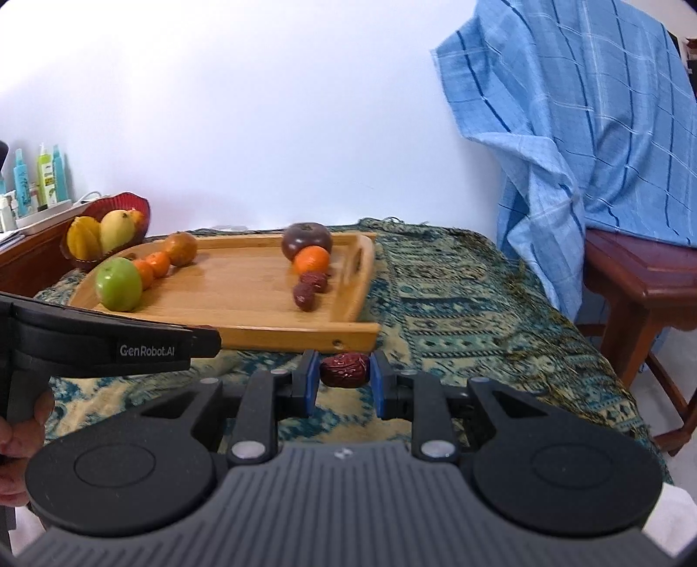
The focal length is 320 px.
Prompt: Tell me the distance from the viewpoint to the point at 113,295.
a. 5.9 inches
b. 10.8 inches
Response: b. 10.8 inches

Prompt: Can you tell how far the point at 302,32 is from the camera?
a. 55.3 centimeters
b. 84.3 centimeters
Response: a. 55.3 centimeters

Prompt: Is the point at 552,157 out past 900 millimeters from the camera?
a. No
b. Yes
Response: a. No

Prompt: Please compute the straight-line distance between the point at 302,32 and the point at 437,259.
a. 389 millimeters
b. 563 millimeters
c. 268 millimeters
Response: b. 563 millimeters

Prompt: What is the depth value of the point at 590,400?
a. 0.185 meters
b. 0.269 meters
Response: a. 0.185 meters

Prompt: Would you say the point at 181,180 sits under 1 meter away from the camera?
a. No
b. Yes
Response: b. Yes

